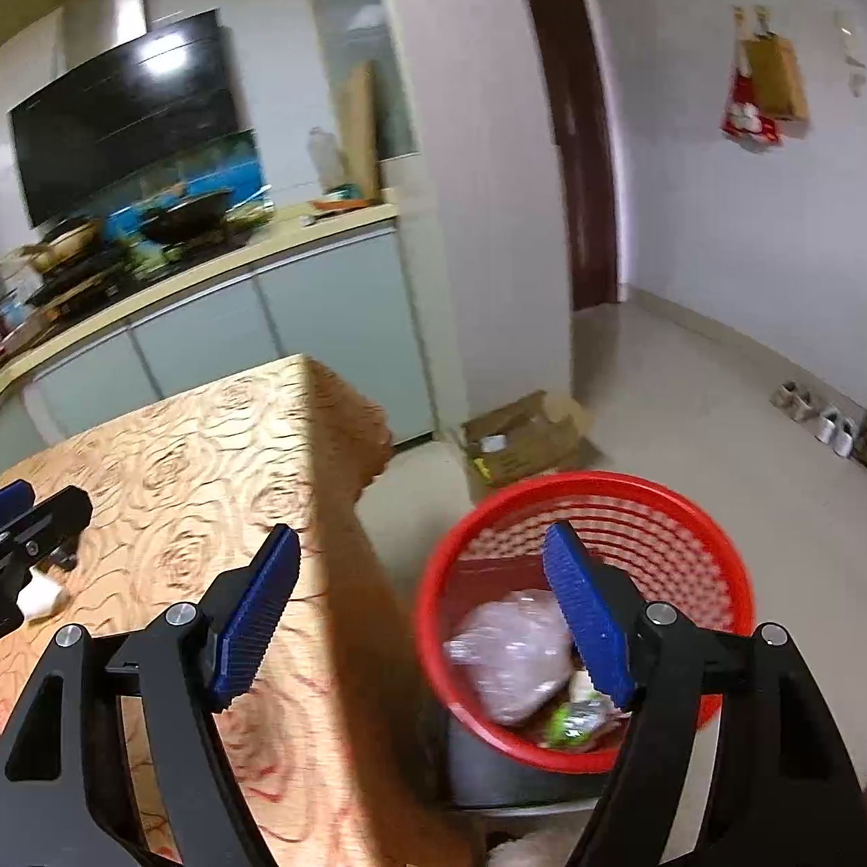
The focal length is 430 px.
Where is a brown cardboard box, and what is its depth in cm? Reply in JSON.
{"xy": [542, 427], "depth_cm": 102.2}
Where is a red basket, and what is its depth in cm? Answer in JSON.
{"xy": [645, 529], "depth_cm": 27.8}
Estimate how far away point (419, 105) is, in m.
0.64
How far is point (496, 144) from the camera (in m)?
0.72
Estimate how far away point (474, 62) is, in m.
0.61
